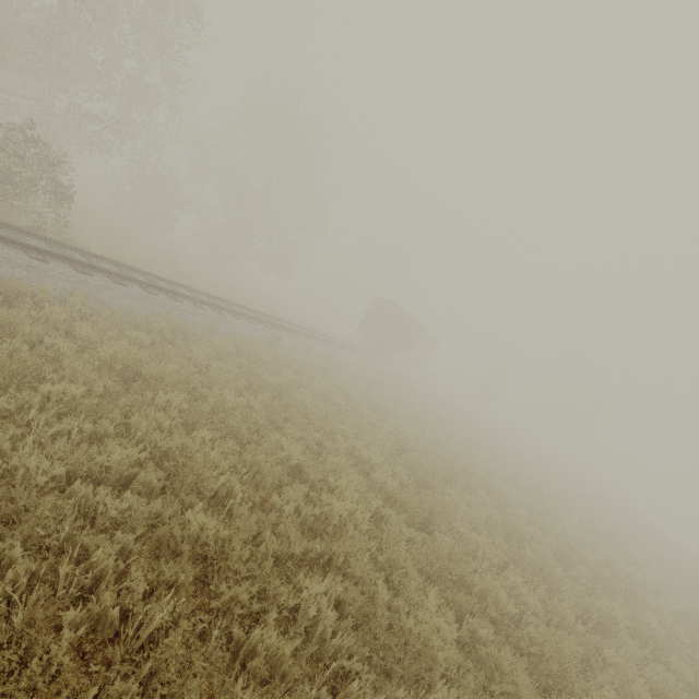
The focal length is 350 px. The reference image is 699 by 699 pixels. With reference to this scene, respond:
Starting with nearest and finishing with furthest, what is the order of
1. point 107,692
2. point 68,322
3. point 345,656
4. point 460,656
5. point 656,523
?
point 107,692, point 345,656, point 460,656, point 68,322, point 656,523

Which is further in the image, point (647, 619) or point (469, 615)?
point (647, 619)

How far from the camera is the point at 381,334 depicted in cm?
2983

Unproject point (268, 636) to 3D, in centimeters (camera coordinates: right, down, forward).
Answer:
(-79, 279, 340)

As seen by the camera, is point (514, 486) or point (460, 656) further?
point (514, 486)

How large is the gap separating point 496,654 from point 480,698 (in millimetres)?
533

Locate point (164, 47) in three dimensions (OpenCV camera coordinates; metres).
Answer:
(-9.74, -15.89, 18.39)

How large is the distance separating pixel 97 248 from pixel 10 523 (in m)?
15.2

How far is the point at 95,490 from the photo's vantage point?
3.92m

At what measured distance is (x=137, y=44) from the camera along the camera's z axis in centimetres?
1861

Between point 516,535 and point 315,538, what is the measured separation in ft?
17.2

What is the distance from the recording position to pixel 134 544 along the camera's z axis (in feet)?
12.9

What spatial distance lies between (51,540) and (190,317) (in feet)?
30.6

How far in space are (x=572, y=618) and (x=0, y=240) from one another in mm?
14389

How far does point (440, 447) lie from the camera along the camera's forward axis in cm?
1369

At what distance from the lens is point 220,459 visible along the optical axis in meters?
5.53

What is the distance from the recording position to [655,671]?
21.2 feet

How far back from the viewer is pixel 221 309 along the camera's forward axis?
1435 centimetres

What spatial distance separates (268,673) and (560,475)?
28890mm

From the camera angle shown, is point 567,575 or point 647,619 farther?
point 567,575

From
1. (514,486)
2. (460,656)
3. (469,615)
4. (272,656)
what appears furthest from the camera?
(514,486)

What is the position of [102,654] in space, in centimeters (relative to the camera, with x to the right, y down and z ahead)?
(-204, 252, 289)
